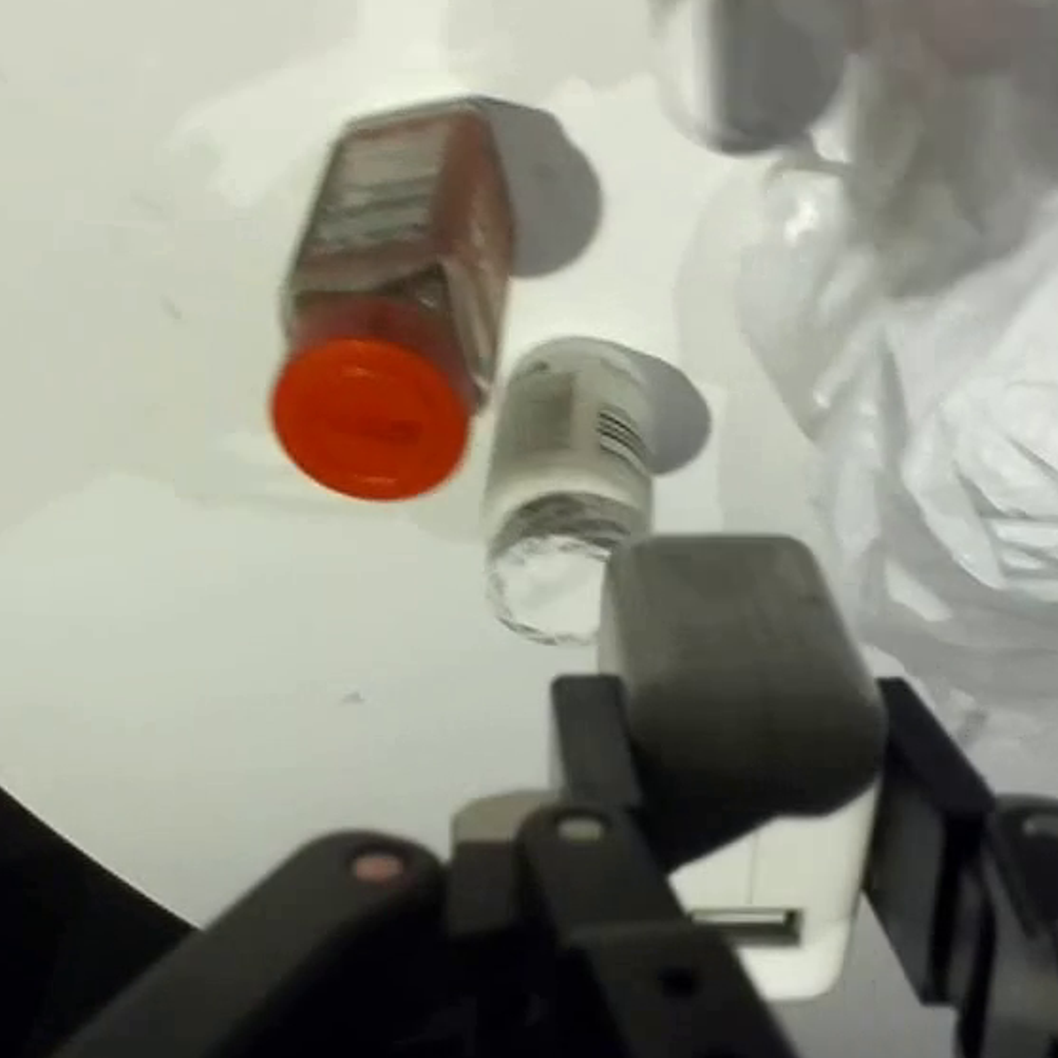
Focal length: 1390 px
1. Now determine: the red-capped jar seen at <403, 257> or the pill bottle seen at <574, 445>, which is farther from the camera?
pill bottle
2. Is the pill bottle seen at <574, 445>'s width under 90 mm? Write 1 for yes and 0 for no.
1
